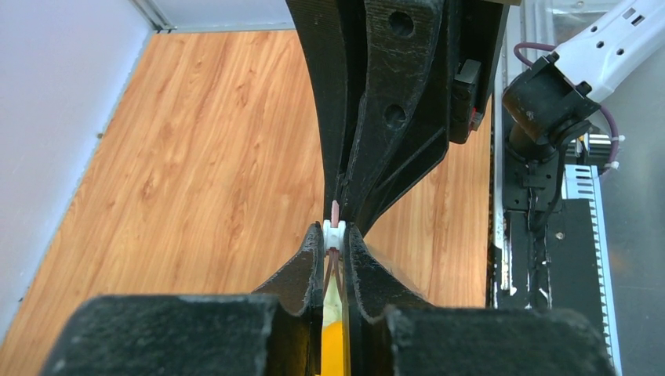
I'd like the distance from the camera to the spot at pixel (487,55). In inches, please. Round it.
5 inches.
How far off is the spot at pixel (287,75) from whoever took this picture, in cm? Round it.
62 centimetres.
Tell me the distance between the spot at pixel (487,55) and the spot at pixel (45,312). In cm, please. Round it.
71 centimetres.
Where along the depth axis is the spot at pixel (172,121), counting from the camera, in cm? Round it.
64 centimetres.
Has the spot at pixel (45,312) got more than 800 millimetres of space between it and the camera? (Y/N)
N.
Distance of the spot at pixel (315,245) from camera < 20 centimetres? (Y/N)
Y.
